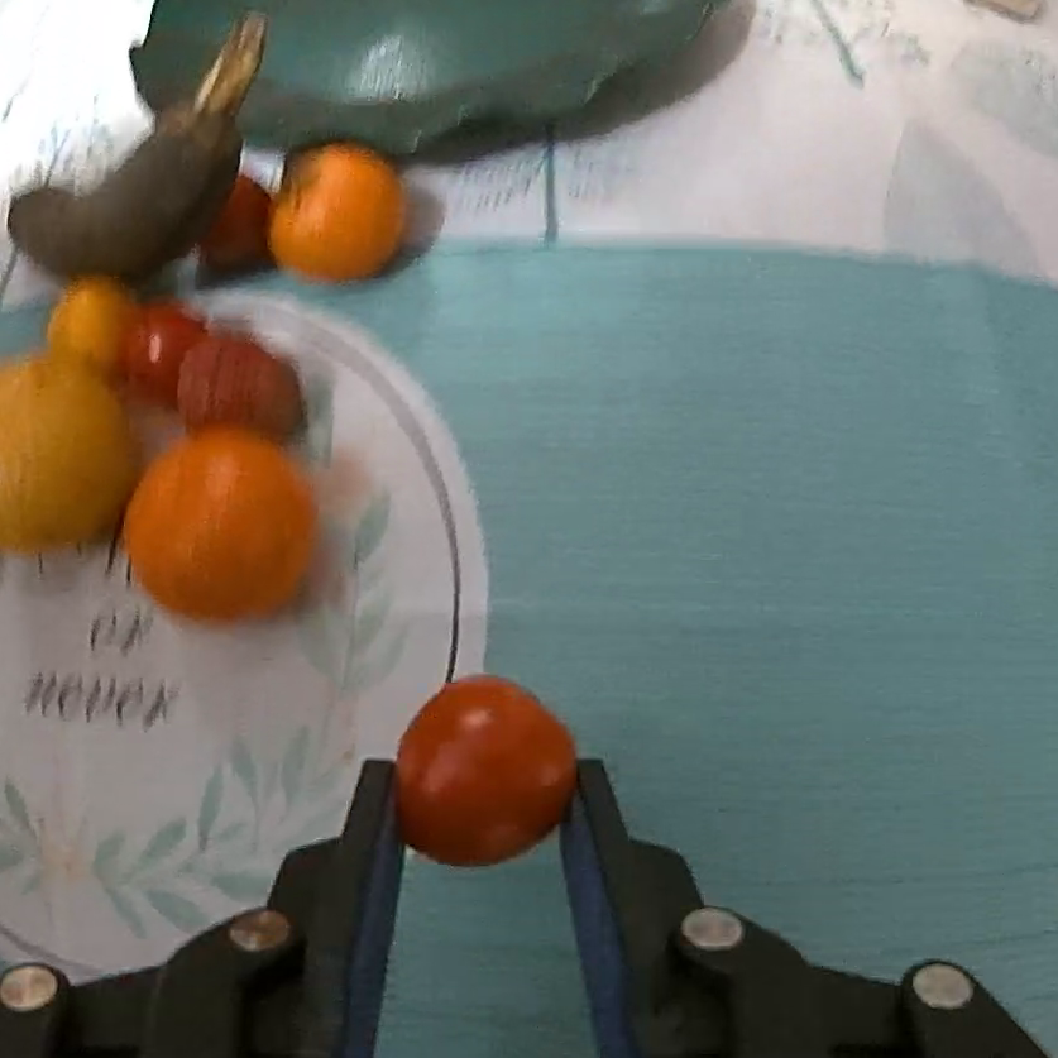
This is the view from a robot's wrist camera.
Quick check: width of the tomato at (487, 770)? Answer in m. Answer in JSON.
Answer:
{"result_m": 0.028}
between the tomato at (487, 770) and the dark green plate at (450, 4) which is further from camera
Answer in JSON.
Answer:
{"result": "dark green plate"}
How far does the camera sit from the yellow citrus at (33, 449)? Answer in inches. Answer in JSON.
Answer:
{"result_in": 6.5}
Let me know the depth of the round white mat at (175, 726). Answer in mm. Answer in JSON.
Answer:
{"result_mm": 185}
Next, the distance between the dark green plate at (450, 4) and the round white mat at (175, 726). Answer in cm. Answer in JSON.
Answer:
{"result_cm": 28.4}
